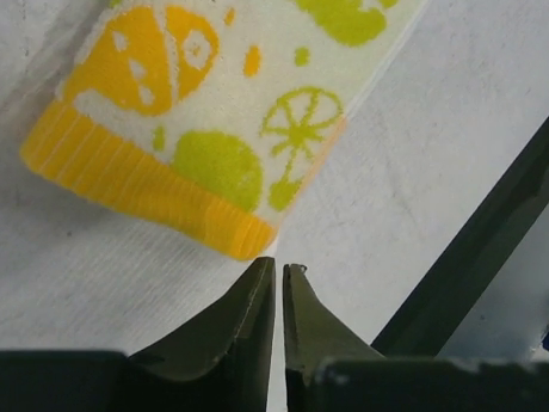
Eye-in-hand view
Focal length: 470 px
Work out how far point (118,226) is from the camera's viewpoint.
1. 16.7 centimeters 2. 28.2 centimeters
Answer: 1
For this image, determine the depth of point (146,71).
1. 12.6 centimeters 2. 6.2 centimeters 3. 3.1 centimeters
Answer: 1
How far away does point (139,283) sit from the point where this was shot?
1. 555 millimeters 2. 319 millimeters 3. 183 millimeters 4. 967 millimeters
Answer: 3
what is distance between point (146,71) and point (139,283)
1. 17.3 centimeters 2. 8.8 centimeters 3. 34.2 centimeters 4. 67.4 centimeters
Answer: 2
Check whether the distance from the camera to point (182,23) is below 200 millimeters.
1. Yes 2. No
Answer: 1
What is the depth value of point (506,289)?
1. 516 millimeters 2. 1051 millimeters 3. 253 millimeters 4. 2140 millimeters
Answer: 1
